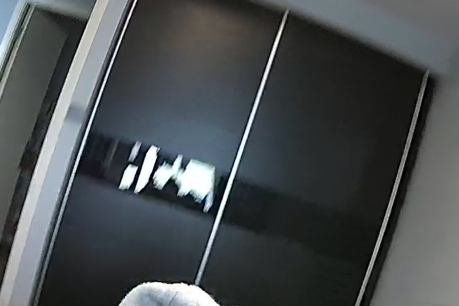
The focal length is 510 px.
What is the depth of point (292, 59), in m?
2.57
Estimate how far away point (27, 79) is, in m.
3.59
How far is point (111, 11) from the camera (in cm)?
242.0
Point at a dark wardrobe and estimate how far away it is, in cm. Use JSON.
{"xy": [248, 149], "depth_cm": 256.7}
